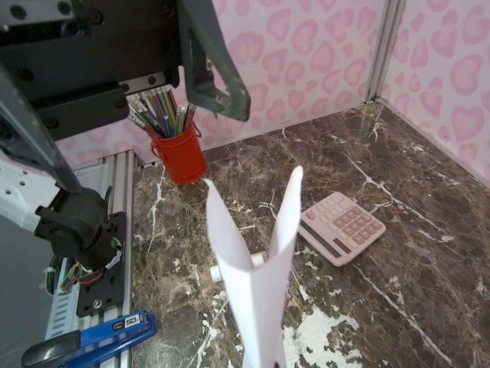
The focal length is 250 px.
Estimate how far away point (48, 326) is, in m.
0.40
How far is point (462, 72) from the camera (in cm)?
52.6
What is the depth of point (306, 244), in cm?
45.5
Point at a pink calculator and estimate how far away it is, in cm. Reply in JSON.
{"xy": [338, 227], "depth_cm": 44.3}
